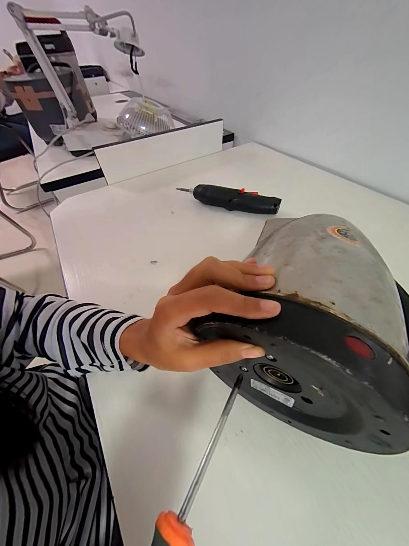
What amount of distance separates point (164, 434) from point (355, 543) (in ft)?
0.573

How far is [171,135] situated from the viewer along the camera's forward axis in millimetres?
560

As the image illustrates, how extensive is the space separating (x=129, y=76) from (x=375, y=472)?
2187 mm

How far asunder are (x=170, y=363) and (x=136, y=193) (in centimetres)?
49.9

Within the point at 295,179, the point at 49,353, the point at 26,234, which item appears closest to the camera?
the point at 49,353

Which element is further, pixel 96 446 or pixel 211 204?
pixel 211 204

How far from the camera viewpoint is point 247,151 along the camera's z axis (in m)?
0.668

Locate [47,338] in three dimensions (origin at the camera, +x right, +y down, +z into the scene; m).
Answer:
(-0.173, 0.072, 0.214)

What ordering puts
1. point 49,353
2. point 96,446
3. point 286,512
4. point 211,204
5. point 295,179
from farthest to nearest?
point 295,179
point 211,204
point 96,446
point 49,353
point 286,512

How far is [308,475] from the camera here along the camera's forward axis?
17.8 centimetres

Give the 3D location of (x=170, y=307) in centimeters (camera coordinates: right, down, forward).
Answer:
(-2.3, 2.3, 12.8)

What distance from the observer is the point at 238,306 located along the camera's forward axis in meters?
0.113

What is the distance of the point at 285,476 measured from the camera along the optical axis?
7.03 inches

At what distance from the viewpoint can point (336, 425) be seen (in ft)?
0.480

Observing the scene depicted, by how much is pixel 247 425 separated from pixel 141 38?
0.945 meters

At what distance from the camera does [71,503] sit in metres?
0.257

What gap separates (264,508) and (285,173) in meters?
0.694

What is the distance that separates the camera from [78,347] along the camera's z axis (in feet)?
0.680

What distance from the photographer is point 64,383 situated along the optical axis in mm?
364

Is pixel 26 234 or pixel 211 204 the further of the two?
pixel 26 234

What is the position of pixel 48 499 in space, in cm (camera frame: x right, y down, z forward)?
(-16.4, 23.7, 20.4)

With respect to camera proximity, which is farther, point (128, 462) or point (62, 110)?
point (62, 110)

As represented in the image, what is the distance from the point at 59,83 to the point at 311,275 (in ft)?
3.091
